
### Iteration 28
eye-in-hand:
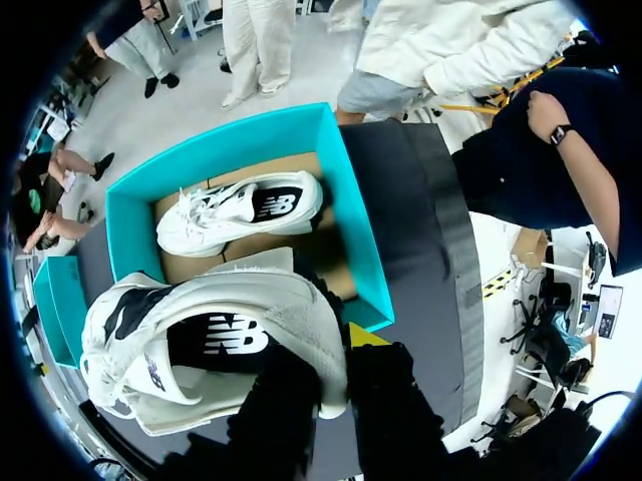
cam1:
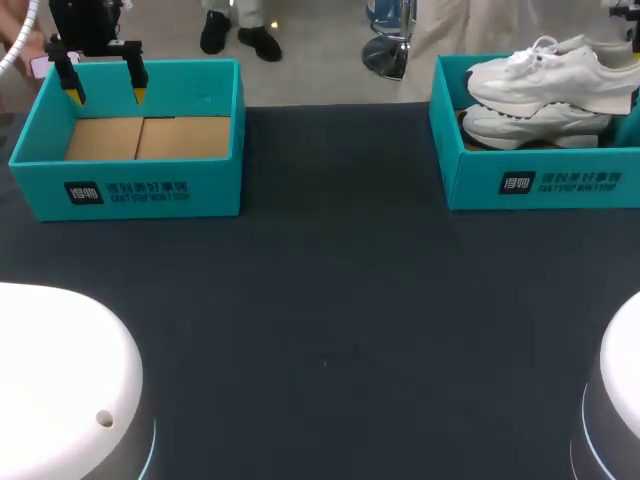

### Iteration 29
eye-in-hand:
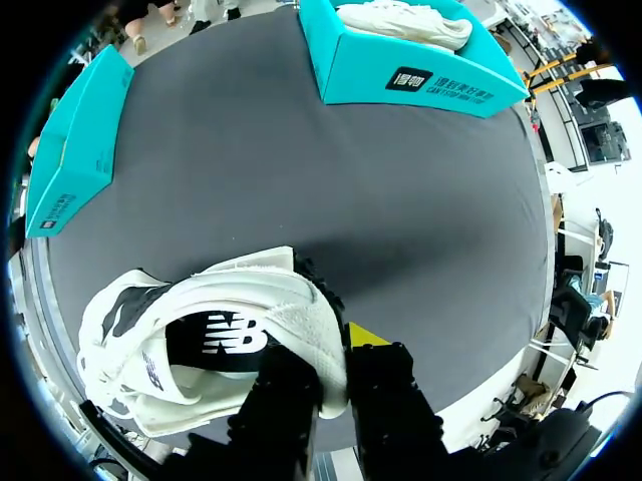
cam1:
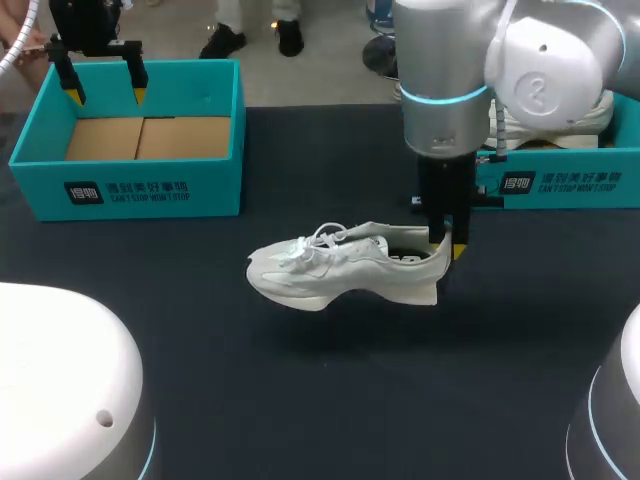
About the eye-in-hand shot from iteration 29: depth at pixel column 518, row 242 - 35.0 centimeters
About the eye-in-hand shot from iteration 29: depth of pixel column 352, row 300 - 28.4 centimeters
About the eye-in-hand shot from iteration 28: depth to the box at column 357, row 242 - 28.2 centimeters
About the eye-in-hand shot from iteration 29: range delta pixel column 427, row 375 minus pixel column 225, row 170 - 8.4 centimeters
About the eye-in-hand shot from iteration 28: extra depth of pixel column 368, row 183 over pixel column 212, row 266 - 5.6 centimeters
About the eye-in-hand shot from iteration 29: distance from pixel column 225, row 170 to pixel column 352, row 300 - 24.8 centimeters
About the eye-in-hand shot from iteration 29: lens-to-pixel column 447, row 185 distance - 30.1 centimeters
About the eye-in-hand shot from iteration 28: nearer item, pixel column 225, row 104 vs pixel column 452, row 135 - pixel column 225, row 104
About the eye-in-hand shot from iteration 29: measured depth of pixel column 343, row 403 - 7.4 centimeters
